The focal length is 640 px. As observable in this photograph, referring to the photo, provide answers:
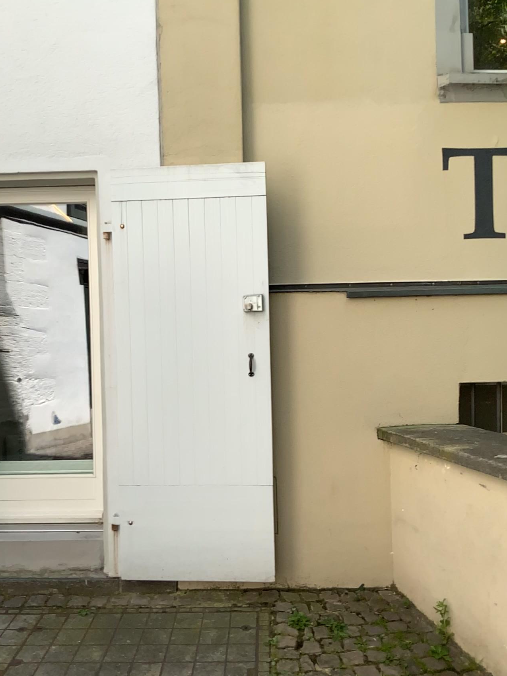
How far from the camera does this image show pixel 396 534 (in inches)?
127

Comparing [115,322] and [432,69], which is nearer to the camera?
[115,322]

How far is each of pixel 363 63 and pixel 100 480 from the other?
103 inches

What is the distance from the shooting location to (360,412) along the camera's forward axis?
328cm

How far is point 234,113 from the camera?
3.23m

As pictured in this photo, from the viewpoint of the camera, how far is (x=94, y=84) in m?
3.20

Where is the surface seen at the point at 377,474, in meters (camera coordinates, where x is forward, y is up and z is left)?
(3.30, -0.71, -0.65)

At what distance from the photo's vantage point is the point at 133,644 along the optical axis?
2733 millimetres

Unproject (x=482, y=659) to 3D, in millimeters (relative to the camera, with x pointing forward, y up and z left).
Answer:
(2554, -1292, -920)

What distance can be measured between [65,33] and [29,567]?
275 centimetres

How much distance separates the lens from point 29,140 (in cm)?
322

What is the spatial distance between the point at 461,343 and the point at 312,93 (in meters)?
1.53

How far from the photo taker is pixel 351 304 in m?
3.28

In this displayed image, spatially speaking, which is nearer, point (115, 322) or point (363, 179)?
point (115, 322)

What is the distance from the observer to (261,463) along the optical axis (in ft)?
10.2

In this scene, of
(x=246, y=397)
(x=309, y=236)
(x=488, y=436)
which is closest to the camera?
(x=488, y=436)

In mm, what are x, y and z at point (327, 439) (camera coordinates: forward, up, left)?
(3278, -521, -382)

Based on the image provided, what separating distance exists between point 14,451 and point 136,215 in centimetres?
147

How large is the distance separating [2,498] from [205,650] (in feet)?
4.83

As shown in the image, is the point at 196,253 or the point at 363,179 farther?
the point at 363,179

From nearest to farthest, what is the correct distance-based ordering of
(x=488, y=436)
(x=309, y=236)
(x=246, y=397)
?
(x=488, y=436), (x=246, y=397), (x=309, y=236)

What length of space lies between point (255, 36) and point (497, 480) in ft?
8.14

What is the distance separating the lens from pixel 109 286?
125 inches
